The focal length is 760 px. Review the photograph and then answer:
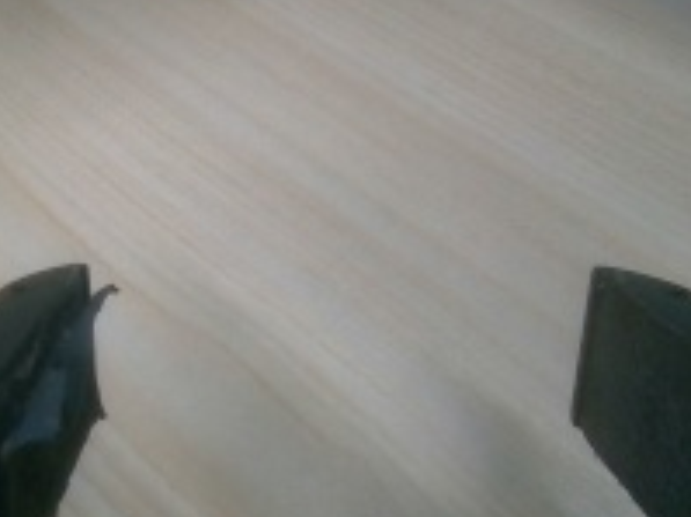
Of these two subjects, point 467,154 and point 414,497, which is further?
point 467,154

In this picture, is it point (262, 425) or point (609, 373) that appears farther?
point (262, 425)

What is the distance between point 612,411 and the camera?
0.307 feet

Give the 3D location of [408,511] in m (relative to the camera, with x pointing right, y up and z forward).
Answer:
(0.010, -0.041, 0.123)

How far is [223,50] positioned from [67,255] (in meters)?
0.06

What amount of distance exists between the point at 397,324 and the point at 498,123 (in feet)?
0.16

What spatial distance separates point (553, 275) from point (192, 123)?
76mm

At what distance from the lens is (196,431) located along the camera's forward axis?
125 mm

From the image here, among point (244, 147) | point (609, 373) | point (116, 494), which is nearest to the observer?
point (609, 373)

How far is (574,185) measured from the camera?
0.15 metres

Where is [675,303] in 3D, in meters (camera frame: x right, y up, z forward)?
(0.036, -0.005, 0.088)

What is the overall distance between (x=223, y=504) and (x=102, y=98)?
0.09 meters

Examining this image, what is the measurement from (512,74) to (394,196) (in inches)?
1.56

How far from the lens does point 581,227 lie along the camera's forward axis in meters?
0.15

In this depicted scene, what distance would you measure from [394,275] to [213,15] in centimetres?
7.4

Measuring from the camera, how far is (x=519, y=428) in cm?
13.0

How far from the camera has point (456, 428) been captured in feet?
0.42

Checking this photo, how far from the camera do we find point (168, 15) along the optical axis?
0.17m

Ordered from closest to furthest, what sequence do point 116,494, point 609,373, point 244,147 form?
1. point 609,373
2. point 116,494
3. point 244,147

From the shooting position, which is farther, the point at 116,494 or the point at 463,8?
the point at 463,8

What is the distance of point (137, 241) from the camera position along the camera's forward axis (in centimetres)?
14.0

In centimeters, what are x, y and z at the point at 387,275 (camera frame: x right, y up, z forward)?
(0.7, -0.3, 14.0)

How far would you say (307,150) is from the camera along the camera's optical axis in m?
0.15
